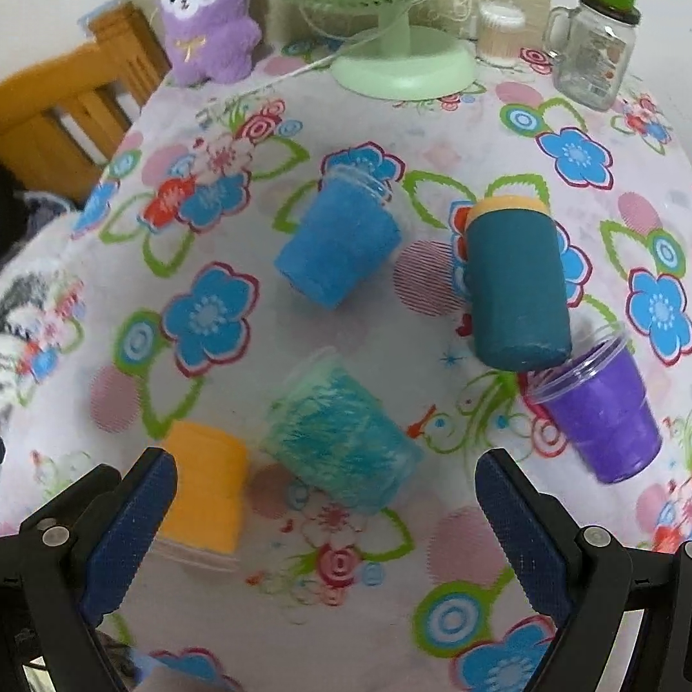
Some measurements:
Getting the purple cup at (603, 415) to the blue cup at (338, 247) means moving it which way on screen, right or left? left
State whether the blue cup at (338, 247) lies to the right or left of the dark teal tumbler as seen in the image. left
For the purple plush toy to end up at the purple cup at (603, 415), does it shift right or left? right
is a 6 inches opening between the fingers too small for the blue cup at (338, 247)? no
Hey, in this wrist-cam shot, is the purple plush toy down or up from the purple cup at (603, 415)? up
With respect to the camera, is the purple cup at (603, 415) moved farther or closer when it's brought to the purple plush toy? farther
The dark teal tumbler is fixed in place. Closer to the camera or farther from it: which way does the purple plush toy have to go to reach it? closer
